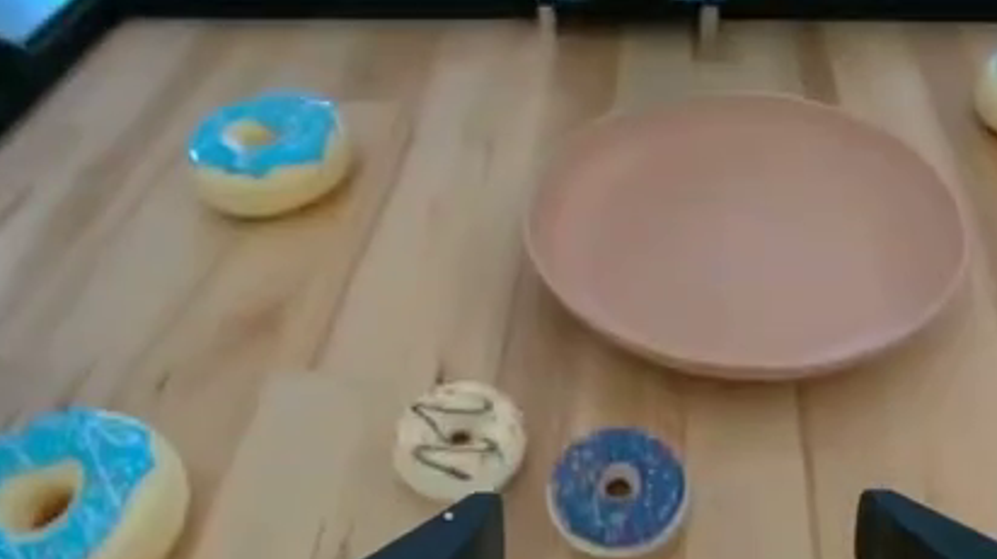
the tiny dark-blue donut at pixel (615, 487) left/right of gripper ... left
forward reach from fingertips to the tiny dark-blue donut at pixel (615, 487) (cm) ... 14.8
the tiny cream donut at pixel (458, 441) left-right relation to gripper ... left
TCP to the tiny cream donut at pixel (458, 441) along tool axis (cm) ... 16.1
